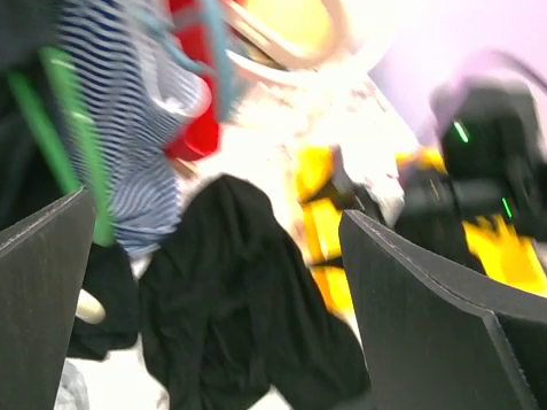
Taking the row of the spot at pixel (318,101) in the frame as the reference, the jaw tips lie below it.
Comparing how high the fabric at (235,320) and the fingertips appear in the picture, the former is lower.
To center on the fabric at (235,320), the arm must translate right.
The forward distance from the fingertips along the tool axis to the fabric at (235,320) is 12 centimetres.
